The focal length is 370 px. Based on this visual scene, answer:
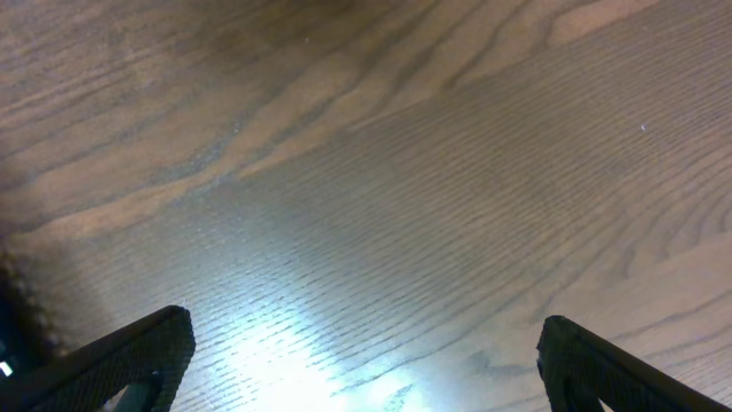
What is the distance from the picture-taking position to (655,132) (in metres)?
0.262

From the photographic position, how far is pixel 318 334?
25.0 cm

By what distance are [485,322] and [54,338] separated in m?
0.282

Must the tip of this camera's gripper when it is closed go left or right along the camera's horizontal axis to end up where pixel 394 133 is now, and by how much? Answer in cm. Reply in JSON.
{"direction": "right", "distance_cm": 2.0}

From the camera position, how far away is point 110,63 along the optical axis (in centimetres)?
21.2

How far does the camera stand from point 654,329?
0.284m

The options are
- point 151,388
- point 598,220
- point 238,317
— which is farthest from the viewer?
point 598,220

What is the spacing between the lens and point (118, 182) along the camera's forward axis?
0.725 ft

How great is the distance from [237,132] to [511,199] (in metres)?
0.186

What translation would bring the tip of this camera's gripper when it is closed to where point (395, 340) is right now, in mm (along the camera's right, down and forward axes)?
(23, 60, 163)

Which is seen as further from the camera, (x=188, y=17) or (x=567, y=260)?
(x=567, y=260)

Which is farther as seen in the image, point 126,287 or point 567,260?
point 567,260

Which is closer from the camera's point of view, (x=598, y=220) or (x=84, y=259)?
(x=84, y=259)

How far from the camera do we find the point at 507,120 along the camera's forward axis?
247mm

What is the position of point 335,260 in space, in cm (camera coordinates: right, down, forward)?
(-1.8, 3.7, 24.5)

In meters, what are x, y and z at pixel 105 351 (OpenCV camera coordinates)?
(-0.049, 0.028, 0.070)

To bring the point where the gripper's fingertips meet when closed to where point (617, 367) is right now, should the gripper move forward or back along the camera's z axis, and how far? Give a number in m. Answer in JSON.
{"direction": "back", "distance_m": 0.027}

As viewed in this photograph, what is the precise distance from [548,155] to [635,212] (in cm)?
8.3

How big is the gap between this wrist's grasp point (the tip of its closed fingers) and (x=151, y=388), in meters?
0.049

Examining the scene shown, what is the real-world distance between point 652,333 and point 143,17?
414 mm

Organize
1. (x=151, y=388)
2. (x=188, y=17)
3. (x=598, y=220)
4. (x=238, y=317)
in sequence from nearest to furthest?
(x=151, y=388), (x=188, y=17), (x=238, y=317), (x=598, y=220)

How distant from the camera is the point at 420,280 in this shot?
0.835 feet

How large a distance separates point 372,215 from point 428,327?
0.090 meters

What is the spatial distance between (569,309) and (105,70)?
34.4 cm

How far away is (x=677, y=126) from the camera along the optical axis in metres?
0.263

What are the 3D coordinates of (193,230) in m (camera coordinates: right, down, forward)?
(-0.105, 0.016, 0.231)

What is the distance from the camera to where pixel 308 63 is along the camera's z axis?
8.90 inches
